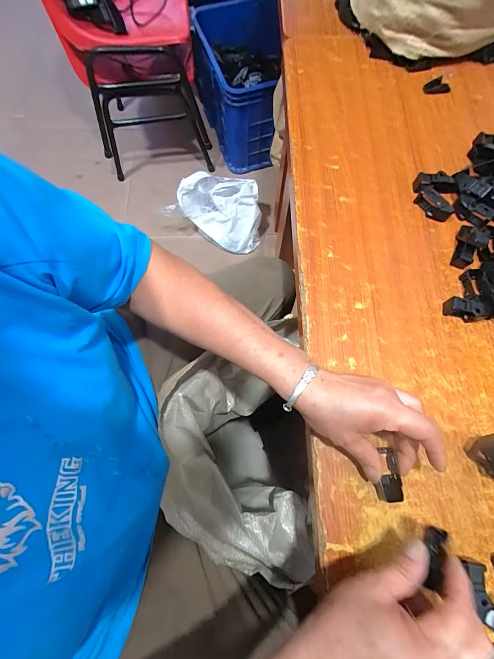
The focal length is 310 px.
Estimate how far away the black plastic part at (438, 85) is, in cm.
49.6
